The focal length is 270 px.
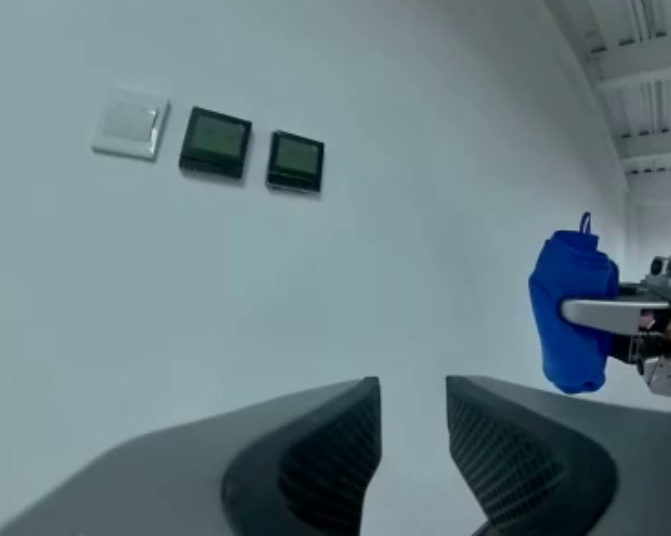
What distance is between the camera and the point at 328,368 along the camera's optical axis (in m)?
0.47

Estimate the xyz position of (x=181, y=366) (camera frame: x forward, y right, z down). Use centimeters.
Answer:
(37.6, -21.7, 13.7)

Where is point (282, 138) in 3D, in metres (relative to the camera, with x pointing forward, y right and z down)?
(0.411, -0.089, -0.199)

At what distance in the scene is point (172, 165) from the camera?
1.175 feet

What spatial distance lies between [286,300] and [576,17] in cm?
226.4

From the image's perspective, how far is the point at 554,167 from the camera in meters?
0.89

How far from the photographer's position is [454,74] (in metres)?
0.58

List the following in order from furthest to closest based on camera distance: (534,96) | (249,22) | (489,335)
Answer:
(534,96) > (489,335) > (249,22)

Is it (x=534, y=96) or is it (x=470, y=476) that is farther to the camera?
(x=534, y=96)

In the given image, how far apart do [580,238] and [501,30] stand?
1.07 m

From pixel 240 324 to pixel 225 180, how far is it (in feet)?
0.68

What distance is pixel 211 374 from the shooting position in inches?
15.45

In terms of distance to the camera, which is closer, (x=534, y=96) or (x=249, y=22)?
(x=249, y=22)

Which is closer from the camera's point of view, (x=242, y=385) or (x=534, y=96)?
(x=242, y=385)

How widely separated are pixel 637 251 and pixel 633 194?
2.416 ft

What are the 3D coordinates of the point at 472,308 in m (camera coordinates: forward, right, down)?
(0.633, 0.339, 0.108)

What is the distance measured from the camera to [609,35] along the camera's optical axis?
0.85m

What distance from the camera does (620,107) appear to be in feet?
4.36

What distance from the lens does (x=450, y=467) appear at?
0.62 meters

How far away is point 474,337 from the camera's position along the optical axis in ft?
2.10

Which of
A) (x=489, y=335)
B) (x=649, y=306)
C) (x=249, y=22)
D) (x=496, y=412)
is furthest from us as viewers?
(x=489, y=335)

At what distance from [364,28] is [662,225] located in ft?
13.16
